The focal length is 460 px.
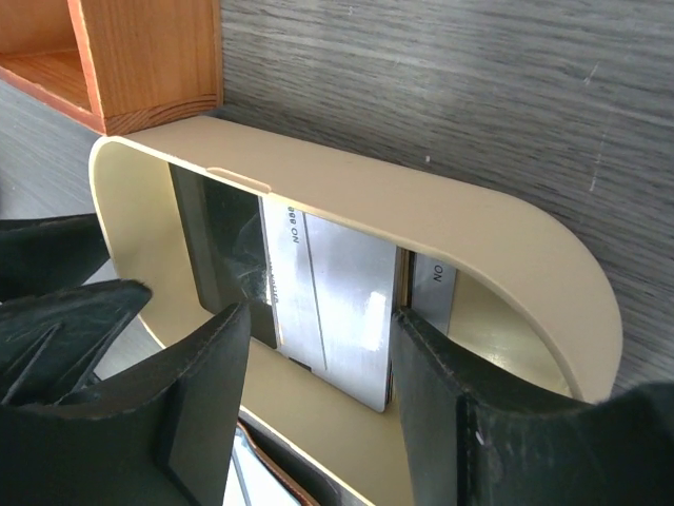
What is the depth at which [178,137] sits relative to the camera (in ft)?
0.480

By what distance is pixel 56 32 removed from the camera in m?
0.195

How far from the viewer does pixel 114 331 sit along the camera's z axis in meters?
0.195

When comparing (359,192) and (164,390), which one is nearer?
(164,390)

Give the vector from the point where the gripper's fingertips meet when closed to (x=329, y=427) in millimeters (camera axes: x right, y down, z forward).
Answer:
(4, 44, 18)

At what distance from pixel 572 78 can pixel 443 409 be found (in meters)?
0.075

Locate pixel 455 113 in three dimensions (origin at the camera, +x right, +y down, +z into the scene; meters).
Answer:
(0.031, -0.036, 0.119)

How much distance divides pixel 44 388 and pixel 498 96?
0.208m

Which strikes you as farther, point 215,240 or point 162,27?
point 215,240

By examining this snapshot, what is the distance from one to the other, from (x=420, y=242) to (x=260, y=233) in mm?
86

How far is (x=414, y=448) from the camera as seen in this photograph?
0.108 meters

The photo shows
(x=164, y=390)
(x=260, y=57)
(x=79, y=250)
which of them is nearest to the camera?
(x=164, y=390)

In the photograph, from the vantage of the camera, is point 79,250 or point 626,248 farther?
point 79,250

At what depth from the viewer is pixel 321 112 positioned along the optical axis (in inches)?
5.78

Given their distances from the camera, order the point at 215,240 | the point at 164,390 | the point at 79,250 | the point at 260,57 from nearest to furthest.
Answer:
1. the point at 164,390
2. the point at 260,57
3. the point at 215,240
4. the point at 79,250

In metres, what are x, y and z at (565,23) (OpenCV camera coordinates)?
(0.048, -0.048, 0.096)

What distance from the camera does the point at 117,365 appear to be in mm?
429

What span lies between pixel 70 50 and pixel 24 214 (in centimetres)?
28.0

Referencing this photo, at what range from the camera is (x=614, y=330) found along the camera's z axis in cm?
10.8

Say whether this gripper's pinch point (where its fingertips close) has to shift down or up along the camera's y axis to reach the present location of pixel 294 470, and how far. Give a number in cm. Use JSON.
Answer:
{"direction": "down", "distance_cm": 11.2}

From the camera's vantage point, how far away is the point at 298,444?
6.34 inches

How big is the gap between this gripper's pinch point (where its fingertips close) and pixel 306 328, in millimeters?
26

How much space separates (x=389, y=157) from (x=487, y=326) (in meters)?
0.057

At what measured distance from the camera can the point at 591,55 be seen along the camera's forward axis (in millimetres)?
96

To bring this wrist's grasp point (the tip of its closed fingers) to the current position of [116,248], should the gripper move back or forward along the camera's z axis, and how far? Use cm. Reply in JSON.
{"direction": "forward", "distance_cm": 4.1}

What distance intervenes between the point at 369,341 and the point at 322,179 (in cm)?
6.3

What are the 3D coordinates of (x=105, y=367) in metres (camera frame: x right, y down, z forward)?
(-0.239, 0.118, 0.461)
